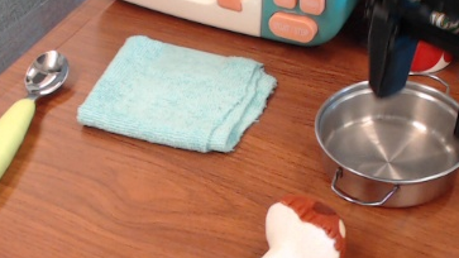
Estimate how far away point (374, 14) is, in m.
0.429
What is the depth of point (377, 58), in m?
0.430
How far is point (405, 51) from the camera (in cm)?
43.4
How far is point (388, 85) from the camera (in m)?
0.441
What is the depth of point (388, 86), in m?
0.441
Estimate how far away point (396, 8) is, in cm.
41.5
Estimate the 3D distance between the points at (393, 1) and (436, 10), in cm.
3.3
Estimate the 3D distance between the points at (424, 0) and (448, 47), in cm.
2.8
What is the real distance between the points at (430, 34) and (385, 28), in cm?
2.5
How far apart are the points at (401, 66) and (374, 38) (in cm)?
2.7
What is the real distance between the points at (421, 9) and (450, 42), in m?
0.034
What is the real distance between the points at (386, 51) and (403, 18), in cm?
2.0
